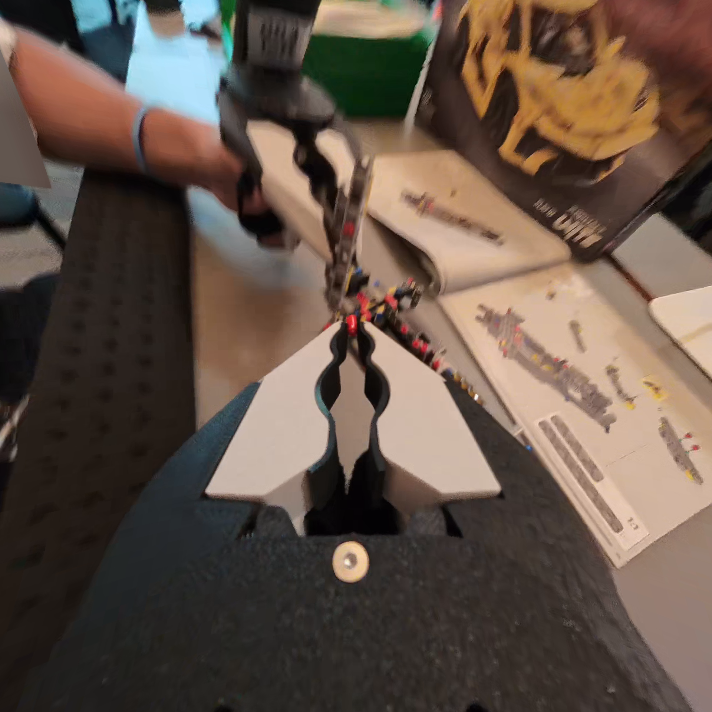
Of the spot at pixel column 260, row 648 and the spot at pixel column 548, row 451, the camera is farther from the spot at pixel column 548, row 451.
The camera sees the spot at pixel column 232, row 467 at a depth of 6.9 centimetres.
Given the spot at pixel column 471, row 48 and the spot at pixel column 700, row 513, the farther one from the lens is the spot at pixel column 471, row 48.
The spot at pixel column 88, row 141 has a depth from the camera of 27.9 centimetres.
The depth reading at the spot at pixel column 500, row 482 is 6.6 centimetres.
